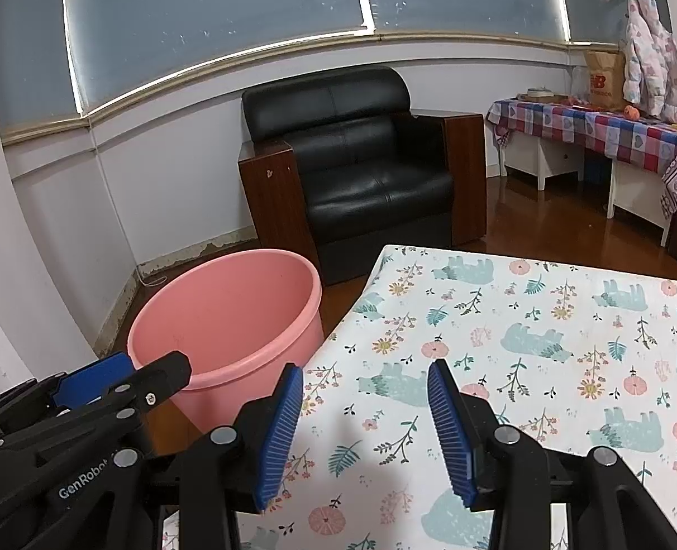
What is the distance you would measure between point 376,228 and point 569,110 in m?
1.237

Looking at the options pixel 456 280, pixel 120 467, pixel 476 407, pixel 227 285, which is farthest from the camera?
pixel 227 285

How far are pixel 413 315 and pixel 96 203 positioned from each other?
1746 mm

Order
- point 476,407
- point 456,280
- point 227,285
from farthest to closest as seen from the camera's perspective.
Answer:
point 227,285 → point 456,280 → point 476,407

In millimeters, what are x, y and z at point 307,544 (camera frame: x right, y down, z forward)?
(-22, 162, 160)

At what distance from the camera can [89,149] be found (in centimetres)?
134.4

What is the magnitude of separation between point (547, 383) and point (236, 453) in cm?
24.4

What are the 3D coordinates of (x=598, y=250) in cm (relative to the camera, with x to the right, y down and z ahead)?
(110.1, -11.2, 115.9)

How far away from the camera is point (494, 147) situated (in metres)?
2.022

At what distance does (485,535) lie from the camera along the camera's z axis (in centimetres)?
14.1

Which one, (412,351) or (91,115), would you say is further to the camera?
(91,115)

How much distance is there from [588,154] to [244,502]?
248.0 cm

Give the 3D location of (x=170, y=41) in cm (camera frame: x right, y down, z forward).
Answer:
(-87.0, -116.9, 128.4)

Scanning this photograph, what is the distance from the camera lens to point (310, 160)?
1460mm

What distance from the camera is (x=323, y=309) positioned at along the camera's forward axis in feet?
3.937

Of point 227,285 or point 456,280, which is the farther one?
point 227,285

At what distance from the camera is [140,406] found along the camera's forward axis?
116 millimetres

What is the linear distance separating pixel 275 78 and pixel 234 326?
4.878 feet

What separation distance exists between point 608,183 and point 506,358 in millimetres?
2231

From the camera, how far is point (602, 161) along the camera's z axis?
1.625 m

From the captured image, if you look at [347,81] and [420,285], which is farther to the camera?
[347,81]

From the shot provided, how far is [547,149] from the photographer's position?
1672 mm

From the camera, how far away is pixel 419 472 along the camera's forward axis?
192mm
